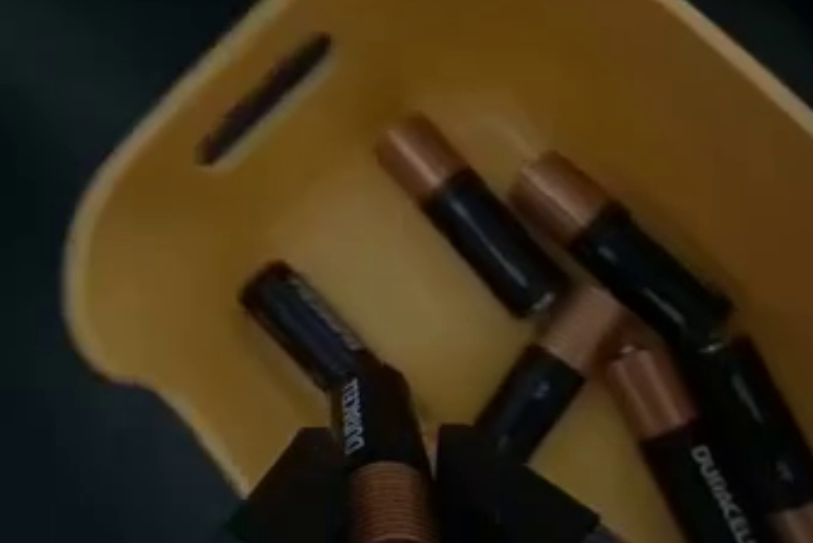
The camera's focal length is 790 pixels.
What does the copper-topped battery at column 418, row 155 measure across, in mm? 13 mm
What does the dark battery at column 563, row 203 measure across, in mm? 13 mm
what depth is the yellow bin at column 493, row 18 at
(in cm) 14.6 cm
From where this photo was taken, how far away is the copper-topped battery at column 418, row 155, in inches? 6.7 in
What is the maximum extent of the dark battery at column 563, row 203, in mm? 50 mm
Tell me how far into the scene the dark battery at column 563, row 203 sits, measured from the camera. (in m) 0.161 m
